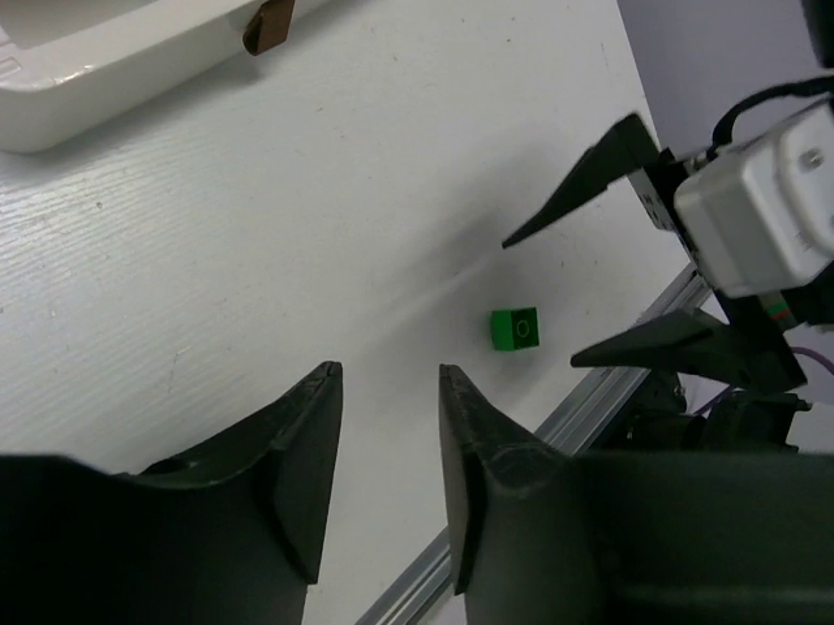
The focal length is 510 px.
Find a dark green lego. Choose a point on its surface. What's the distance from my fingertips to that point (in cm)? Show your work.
Where the fingertips would meet: pixel (388, 375), depth ≈ 14.9 cm
Dark green lego: pixel (514, 328), depth ≈ 39.6 cm
Forward = object depth - fingertip depth = 39.6 - 14.9 = 24.7 cm
Right of the fingertips ≈ 8.8 cm
Down from the fingertips ≈ -0.8 cm
Straight-line distance = √(forward² + right² + down²) = √(24.7² + 8.8² + (-0.8)²) = 26.2 cm
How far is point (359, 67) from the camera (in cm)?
33.9
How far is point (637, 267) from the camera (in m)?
0.538
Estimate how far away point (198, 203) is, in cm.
27.7
